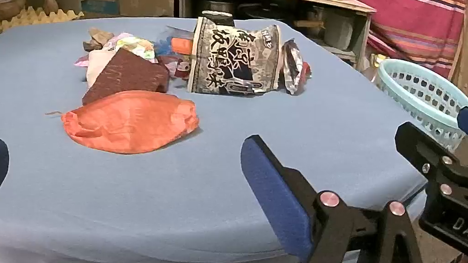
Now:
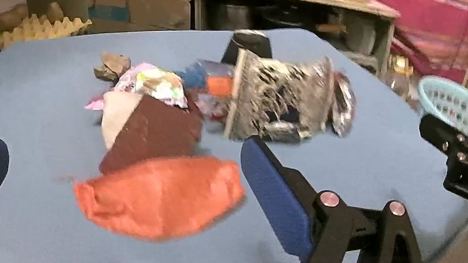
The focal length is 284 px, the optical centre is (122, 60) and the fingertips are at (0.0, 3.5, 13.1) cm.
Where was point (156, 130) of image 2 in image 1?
[129, 74]
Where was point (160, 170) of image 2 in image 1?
[130, 100]
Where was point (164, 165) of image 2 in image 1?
[133, 97]
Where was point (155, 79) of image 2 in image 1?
[131, 44]
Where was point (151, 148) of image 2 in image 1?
[123, 86]
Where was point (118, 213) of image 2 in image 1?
[96, 134]
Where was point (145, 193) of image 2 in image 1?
[117, 118]
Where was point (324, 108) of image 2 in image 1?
[275, 68]
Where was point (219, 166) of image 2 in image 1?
[178, 103]
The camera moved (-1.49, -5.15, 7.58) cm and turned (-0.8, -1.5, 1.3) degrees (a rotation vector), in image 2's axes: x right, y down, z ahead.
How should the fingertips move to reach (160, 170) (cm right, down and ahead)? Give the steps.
In image 1: (130, 100)
Lens distortion: too large to triangulate
Depth by eye ≈ 21.0 cm
Right of the camera ≈ 3.0 cm
Down from the camera ≈ 8.6 cm
Offset = (right, down, depth) − fingertips = (3.0, 8.6, 21.0) − (0.0, 3.5, 13.1) = (3.0, 5.1, 7.9) cm
Between the fingers? no
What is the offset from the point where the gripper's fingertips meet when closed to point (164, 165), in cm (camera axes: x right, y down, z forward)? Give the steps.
In image 1: (133, 97)
Lens distortion: too large to triangulate
Depth by eye ≈ 21.2 cm
Right of the camera ≈ 3.3 cm
Down from the camera ≈ 8.2 cm
Offset = (right, down, depth) − fingertips = (3.3, 8.2, 21.2) − (0.0, 3.5, 13.1) = (3.3, 4.7, 8.1) cm
Between the fingers? no
